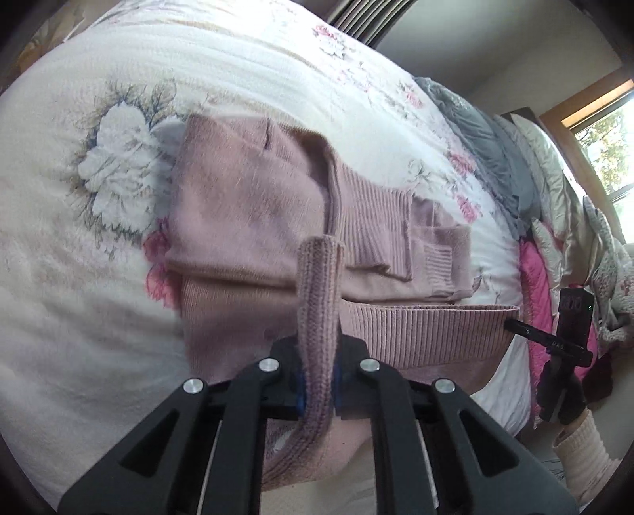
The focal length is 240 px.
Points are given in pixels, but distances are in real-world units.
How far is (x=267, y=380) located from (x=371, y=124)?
48.5 cm

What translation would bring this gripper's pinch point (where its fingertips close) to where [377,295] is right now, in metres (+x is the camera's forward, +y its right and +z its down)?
(0.168, 0.074, 0.009)

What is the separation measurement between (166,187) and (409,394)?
0.24 meters

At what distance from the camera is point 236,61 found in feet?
0.87

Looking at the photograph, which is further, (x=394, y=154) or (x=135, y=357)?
(x=394, y=154)

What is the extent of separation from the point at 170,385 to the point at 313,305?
0.15 m

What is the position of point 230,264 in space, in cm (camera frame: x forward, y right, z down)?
(18.5, -7.0, 0.3)

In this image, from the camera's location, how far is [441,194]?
1.554 ft

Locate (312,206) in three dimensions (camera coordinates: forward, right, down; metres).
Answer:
(0.253, -0.007, -0.057)

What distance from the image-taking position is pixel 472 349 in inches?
8.93

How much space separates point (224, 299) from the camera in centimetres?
19.0

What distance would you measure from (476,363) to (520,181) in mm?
927

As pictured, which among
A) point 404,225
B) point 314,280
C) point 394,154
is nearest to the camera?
point 314,280

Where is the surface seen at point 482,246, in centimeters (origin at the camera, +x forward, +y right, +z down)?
(49.5, 39.5, -3.4)

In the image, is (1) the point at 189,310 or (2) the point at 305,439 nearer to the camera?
(2) the point at 305,439

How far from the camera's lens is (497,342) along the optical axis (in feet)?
0.80

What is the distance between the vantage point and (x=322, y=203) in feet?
0.87

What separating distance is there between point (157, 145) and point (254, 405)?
245 millimetres

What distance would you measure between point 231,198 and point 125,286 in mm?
124

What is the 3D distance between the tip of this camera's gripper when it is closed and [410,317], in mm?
102

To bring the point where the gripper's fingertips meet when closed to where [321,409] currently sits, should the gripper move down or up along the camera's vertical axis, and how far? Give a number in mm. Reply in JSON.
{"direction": "down", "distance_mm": 19}

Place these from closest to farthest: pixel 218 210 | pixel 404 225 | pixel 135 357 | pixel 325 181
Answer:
pixel 135 357 < pixel 218 210 < pixel 325 181 < pixel 404 225

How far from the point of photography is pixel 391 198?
355mm

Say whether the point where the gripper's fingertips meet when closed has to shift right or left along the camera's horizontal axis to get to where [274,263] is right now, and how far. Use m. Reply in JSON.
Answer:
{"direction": "left", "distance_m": 0.038}

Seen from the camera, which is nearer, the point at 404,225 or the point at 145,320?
the point at 145,320

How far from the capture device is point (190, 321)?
0.17 meters

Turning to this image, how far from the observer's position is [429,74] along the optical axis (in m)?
1.30
